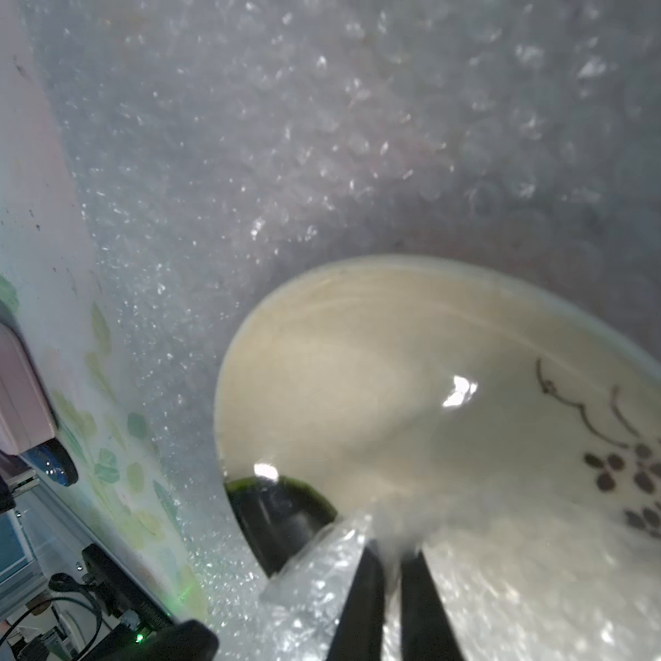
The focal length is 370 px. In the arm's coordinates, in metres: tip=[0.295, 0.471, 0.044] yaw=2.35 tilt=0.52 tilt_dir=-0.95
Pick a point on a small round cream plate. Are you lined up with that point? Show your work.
Small round cream plate: at (392, 389)
Spot straight below the gripper: (432, 486)
Offset right in the image: about -0.007 m
Offset up in the image: about 0.037 m
Image right, in the arm's axes = (cos(yaw), sin(yaw)) = (cos(2.35), sin(2.35)) = (-0.703, 0.711)
Image up, in the arm's axes = (-sin(yaw), cos(yaw)) = (-0.711, -0.703)
Move = offset right * image right + offset up * image up = -0.007 * (-0.703, 0.711) + 0.037 * (-0.711, -0.703) = (-0.021, -0.031) m
Target = tip + move = (0.295, 0.471) + (-0.021, -0.031) = (0.274, 0.440) m
Distance to move = sqrt((-0.021)^2 + (-0.031)^2) = 0.037 m
Lined up (within 0.02 m)? 0.037 >= 0.02, so no
